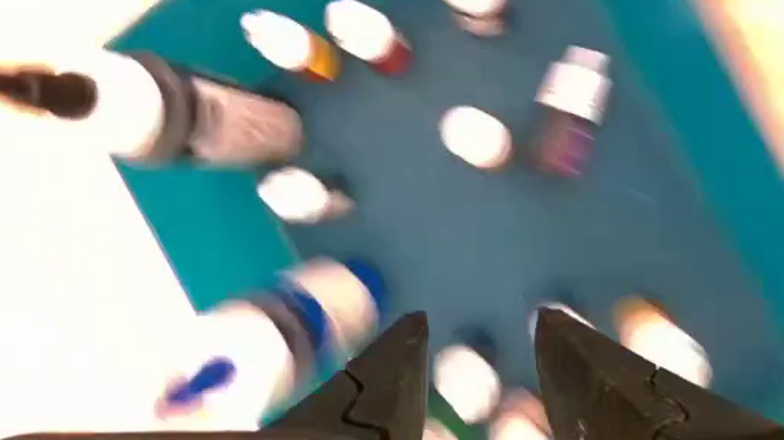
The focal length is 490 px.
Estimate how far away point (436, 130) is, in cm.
20.8
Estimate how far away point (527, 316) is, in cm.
20.9
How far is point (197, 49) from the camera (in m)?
0.196
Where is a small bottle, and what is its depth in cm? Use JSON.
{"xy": [363, 32], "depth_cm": 17.9}
